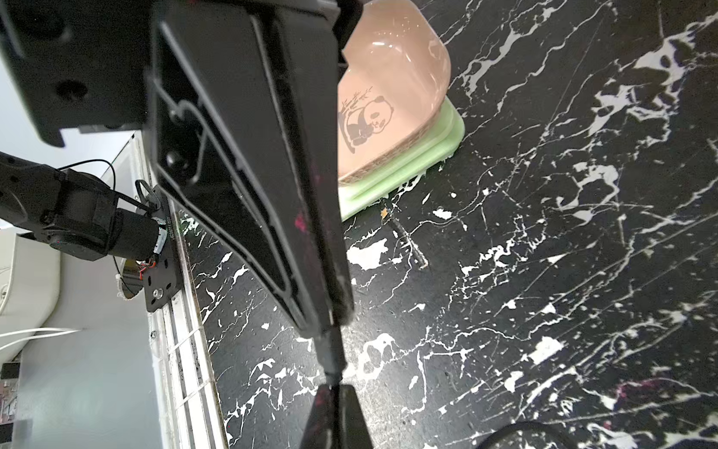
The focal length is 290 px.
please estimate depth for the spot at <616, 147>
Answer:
roughly 21.2 centimeters
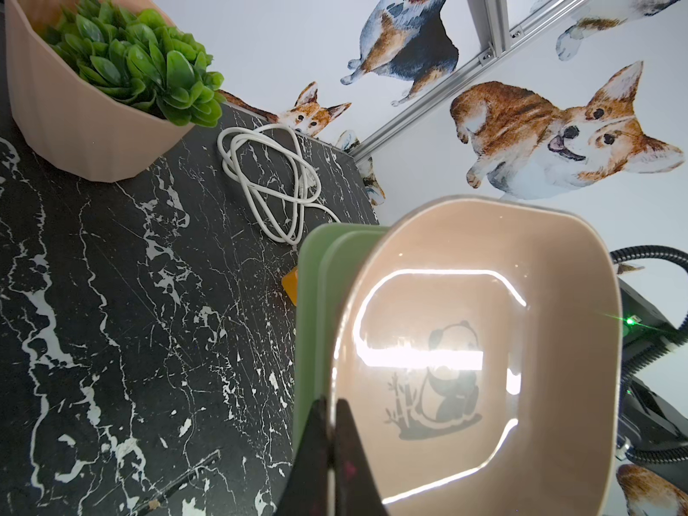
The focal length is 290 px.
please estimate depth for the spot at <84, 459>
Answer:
roughly 20.8 centimeters
